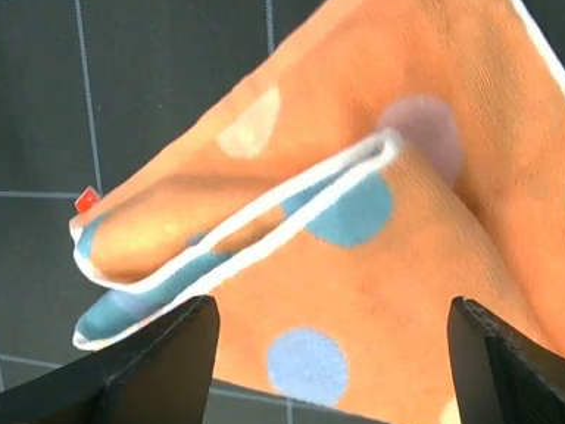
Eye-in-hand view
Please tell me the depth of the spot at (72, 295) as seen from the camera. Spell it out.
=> thirty-five centimetres
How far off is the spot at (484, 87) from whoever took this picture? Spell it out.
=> twenty-two centimetres
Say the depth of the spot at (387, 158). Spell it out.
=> twenty-one centimetres
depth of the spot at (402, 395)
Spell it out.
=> twenty-five centimetres
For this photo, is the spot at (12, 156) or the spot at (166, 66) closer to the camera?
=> the spot at (166, 66)
